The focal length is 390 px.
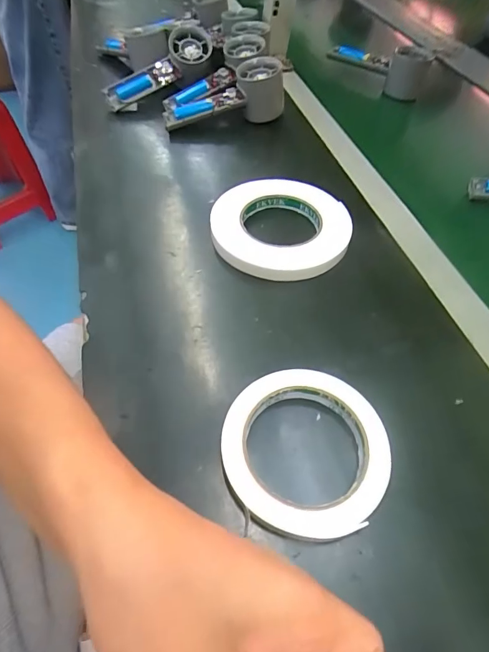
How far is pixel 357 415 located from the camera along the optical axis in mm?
265

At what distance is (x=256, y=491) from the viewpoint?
0.24m

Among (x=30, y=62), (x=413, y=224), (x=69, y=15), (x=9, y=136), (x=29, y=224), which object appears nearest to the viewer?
(x=413, y=224)

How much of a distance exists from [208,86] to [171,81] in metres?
0.06

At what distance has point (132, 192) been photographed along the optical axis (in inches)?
18.64

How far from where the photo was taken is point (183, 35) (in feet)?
1.70

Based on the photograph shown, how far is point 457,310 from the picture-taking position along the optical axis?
0.33m

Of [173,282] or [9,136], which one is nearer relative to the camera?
[173,282]

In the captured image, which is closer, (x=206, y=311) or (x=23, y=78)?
(x=206, y=311)

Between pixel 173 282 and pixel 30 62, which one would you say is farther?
pixel 30 62

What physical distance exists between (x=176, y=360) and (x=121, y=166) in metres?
0.30

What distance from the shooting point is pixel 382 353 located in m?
0.31

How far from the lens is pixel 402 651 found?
8.31 inches

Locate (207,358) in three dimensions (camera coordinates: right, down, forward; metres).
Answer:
(-0.029, 0.026, 0.312)

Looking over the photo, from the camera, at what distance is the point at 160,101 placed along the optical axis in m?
0.53

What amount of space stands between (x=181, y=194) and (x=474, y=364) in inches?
14.40

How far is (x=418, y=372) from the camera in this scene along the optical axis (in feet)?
0.99

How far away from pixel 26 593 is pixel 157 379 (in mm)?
241

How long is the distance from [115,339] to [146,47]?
48.7 centimetres

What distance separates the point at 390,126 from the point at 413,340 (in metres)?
0.46

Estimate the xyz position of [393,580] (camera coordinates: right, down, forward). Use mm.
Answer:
(86, 148, 228)

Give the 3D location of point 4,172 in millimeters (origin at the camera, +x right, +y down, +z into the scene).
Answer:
(-867, -554, 1421)

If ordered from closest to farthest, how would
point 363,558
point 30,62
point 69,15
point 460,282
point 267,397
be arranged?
point 363,558 → point 267,397 → point 460,282 → point 69,15 → point 30,62
